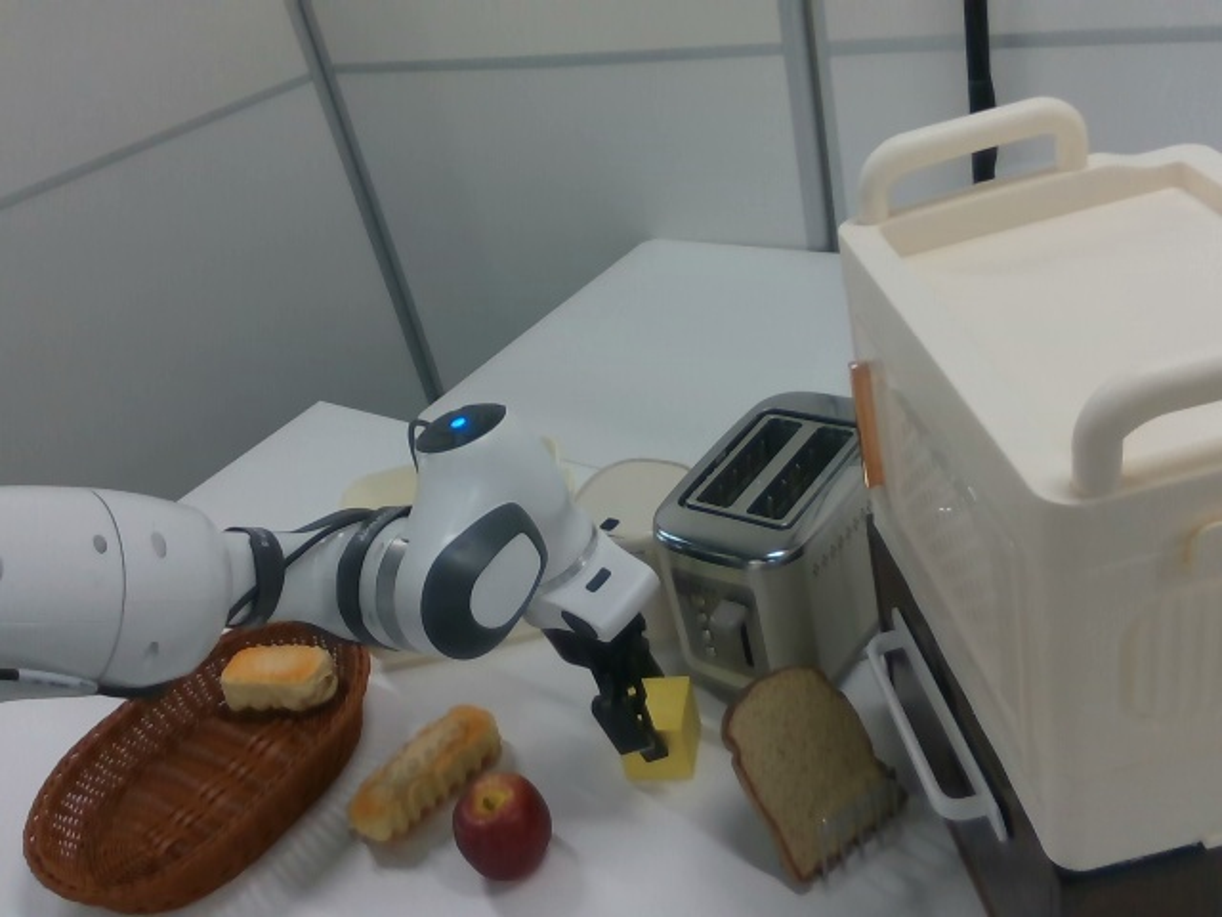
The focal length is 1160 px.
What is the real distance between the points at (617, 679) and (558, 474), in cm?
18.5
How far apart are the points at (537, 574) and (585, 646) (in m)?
0.122
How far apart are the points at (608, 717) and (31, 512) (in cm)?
47.6
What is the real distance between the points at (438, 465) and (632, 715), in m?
0.268
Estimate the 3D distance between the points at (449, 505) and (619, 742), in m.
0.266
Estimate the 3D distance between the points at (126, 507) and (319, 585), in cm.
23.1
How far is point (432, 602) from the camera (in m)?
0.759
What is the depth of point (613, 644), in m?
0.911
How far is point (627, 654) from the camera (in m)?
0.944
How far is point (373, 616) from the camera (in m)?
0.793
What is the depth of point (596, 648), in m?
0.908
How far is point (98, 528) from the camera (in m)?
0.583
